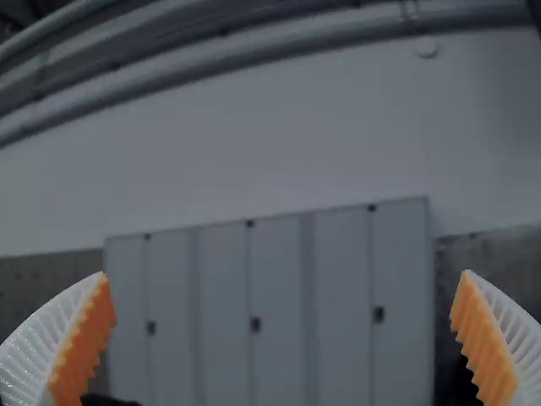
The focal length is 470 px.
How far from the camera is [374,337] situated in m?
3.393

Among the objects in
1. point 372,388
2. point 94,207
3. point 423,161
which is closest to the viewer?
point 372,388

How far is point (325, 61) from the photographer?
423.5cm

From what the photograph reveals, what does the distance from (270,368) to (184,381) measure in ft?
2.621

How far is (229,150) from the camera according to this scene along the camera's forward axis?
4314 mm

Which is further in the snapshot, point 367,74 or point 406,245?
point 367,74

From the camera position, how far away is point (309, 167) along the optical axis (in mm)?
4098

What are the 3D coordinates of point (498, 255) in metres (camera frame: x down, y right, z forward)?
(0.374, 1.922, 3.625)

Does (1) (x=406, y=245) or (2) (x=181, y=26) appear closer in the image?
(1) (x=406, y=245)

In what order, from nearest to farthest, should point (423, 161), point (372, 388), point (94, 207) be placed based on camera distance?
1. point (372, 388)
2. point (423, 161)
3. point (94, 207)

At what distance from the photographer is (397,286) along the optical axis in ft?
11.118

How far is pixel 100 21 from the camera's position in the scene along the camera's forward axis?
16.252 ft

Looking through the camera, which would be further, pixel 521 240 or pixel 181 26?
pixel 181 26

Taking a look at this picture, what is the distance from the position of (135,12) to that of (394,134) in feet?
10.517

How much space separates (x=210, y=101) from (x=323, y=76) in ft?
3.732

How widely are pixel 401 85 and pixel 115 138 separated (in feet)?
9.733

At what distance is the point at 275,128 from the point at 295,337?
188.0cm

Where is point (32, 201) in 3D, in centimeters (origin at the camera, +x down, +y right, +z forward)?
(-12.0, -289.0, 483.3)

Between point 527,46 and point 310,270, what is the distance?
305.7 centimetres

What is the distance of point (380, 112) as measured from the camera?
4.016m

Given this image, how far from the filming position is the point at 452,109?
3851mm

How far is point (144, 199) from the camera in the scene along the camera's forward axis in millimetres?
4445

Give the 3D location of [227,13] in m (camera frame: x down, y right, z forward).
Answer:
(-2.068, -0.509, 4.454)
